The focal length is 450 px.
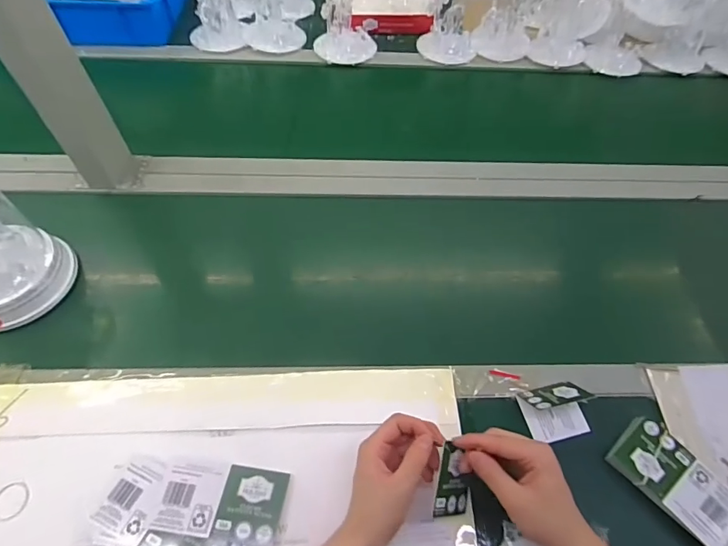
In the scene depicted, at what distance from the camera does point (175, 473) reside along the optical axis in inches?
18.83

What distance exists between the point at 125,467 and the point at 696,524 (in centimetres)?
59.7

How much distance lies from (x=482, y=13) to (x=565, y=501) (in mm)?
953

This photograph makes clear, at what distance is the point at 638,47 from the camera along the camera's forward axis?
952mm

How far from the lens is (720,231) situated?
0.980m

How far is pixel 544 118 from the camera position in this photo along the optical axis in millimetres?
1064

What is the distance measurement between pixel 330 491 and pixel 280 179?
21.50 inches

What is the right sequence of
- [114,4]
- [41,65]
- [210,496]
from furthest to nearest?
[114,4] > [41,65] > [210,496]

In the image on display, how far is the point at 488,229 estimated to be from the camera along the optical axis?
3.196 feet

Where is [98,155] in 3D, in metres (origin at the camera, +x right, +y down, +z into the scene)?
(-0.397, -0.177, 0.717)

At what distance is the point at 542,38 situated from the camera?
97.1cm

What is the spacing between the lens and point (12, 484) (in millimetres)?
494

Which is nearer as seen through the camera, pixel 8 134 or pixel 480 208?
pixel 480 208

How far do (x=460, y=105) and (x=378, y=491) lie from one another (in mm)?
914

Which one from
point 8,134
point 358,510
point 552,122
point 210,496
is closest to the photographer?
point 358,510

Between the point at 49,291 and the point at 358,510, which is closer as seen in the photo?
the point at 358,510

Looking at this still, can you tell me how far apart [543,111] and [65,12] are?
1002mm

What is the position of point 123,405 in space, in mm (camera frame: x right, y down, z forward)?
(-272, 153, 533)

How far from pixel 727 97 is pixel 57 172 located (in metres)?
1.439

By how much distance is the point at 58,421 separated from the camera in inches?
20.69

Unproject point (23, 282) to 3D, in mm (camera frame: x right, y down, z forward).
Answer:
(-437, 13, 618)

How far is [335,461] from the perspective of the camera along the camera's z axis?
1.580 feet

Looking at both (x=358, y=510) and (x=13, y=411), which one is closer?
(x=358, y=510)
